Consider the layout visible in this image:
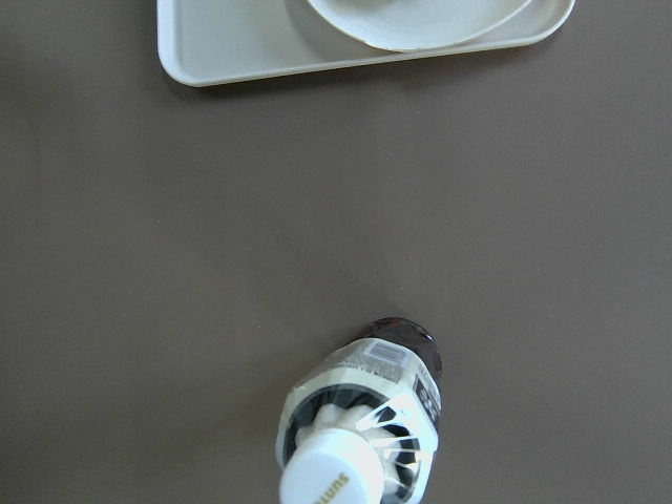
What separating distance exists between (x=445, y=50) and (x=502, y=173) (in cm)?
9.5

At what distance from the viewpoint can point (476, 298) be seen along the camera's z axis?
0.341 metres

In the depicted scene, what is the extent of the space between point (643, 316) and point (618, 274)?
0.102ft

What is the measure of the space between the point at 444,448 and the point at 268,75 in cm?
30.5

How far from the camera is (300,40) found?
0.372m

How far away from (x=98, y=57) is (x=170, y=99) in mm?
81

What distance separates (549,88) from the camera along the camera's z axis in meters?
0.333

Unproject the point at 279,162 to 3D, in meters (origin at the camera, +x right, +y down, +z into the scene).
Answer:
(-0.044, -0.068, 0.375)

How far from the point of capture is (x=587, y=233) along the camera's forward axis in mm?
326

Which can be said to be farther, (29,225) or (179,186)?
(29,225)

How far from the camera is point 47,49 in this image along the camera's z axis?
1.392 feet

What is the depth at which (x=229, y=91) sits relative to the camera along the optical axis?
1.266 ft

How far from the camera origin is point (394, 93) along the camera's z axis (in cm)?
35.7

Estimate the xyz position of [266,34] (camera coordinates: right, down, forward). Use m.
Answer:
(-0.055, -0.169, 0.378)

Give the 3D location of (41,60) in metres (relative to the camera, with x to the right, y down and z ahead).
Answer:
(-0.261, -0.168, 0.426)

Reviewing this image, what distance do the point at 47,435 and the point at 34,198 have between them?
0.673 ft

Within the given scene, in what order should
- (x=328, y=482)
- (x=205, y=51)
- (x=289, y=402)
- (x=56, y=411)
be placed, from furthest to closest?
(x=56, y=411), (x=205, y=51), (x=289, y=402), (x=328, y=482)

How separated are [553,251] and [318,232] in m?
0.166

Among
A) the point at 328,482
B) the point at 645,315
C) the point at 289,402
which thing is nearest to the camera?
the point at 328,482

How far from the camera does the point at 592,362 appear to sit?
32.4 centimetres

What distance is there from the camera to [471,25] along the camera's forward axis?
0.338 m

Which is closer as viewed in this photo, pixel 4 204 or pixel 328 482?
pixel 328 482

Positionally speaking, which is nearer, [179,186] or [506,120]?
[506,120]
